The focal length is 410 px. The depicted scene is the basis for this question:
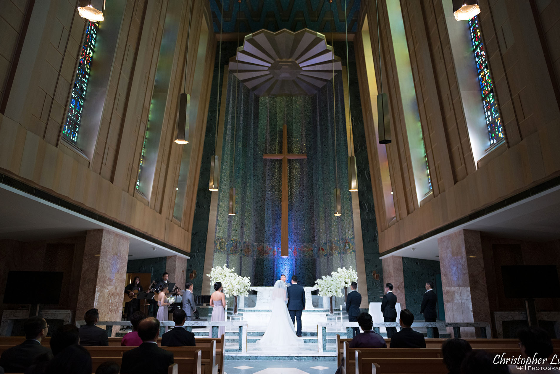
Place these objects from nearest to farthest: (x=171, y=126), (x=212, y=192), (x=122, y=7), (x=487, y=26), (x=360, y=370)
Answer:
(x=360, y=370) < (x=487, y=26) < (x=122, y=7) < (x=171, y=126) < (x=212, y=192)

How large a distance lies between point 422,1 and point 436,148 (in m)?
2.87

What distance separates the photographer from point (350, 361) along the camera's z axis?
379 centimetres

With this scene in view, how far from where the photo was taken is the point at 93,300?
7.31 m

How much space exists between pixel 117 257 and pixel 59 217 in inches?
78.3

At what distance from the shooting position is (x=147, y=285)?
15390 millimetres

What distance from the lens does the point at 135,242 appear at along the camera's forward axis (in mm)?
9769

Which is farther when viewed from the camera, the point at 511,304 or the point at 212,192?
the point at 212,192

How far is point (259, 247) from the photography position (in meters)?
16.2

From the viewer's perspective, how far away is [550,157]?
15.1 feet

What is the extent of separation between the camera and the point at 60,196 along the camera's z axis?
19.5 ft

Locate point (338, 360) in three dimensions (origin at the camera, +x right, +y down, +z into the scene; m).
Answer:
(0.71, 2.09, 4.91)

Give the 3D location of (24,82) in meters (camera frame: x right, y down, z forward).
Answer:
(-2.99, -1.22, 4.82)

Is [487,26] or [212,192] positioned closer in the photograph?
[487,26]

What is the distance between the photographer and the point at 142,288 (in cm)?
1199

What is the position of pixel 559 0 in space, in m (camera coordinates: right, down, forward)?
(2.97, -1.99, 4.30)

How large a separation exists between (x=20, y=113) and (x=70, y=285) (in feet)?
16.2

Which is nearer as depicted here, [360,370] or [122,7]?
[360,370]

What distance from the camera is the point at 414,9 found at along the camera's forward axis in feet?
26.5

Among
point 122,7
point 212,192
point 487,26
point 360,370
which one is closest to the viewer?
point 360,370

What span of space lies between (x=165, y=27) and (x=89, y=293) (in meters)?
6.42

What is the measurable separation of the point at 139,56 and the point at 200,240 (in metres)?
7.17

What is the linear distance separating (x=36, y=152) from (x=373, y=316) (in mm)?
9154
